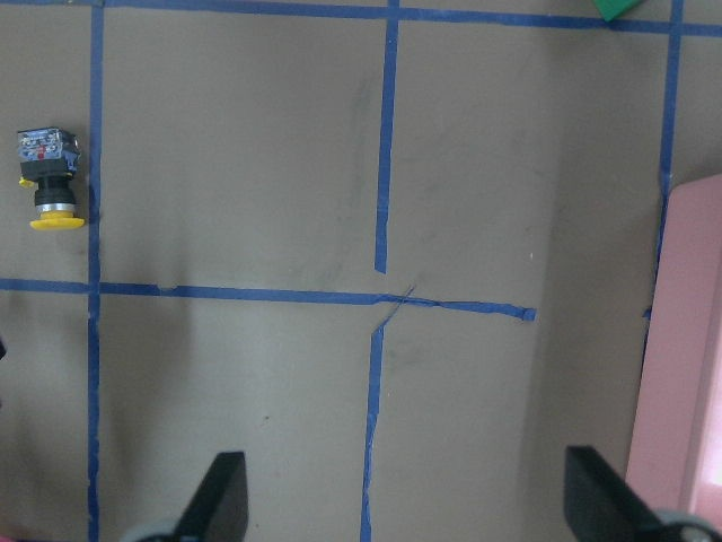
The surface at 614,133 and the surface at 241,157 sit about 310 millimeters from each other.
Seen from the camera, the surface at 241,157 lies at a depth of 435 millimeters.
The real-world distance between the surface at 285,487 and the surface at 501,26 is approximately 430 millimeters.
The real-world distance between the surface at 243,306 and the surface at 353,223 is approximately 118 millimeters.
